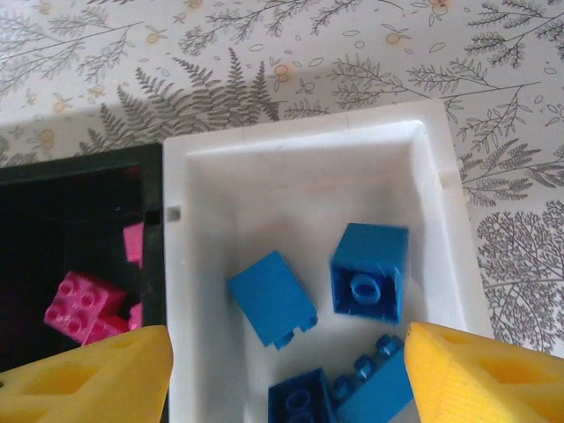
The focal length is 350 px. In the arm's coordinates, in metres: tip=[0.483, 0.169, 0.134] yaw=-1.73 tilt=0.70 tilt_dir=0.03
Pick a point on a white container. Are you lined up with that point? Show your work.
White container: at (257, 189)
Spot straight below the gripper: (313, 322)
Gap right in the image ≈ -0.029 m
Gap up in the image ≈ 0.072 m
Image right, in the arm's axes = (cos(yaw), sin(yaw)) = (cos(-1.73), sin(-1.73)) = (-0.159, -0.987)
Image up, in the arm's axes = (-sin(yaw), cos(yaw)) = (0.987, -0.159)
Move = gap right * image right + gap up * image up = -0.029 * (-0.159, -0.987) + 0.072 * (0.987, -0.159) = (0.076, 0.017) m
New position = tip + move = (0.483, 0.169) + (0.076, 0.017) = (0.559, 0.186) m
Length of the move = sqrt(0.076^2 + 0.017^2) = 0.078 m
Lined up (within 0.02 m)? 0.078 >= 0.02, so no
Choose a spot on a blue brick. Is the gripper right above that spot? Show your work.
Blue brick: at (270, 297)
Spot straight below the gripper: (313, 322)
Gap right in the image ≈ -0.020 m
Gap up in the image ≈ 0.013 m
Image right, in the arm's axes = (cos(yaw), sin(yaw)) = (cos(-1.73), sin(-1.73)) = (-0.159, -0.987)
Image up, in the arm's axes = (-sin(yaw), cos(yaw)) = (0.987, -0.159)
Move = gap right * image right + gap up * image up = -0.020 * (-0.159, -0.987) + 0.013 * (0.987, -0.159) = (0.016, 0.018) m
New position = tip + move = (0.483, 0.169) + (0.016, 0.018) = (0.499, 0.187) m
Length of the move = sqrt(0.016^2 + 0.018^2) = 0.024 m
Lined up (within 0.02 m)? 0.024 >= 0.02, so no
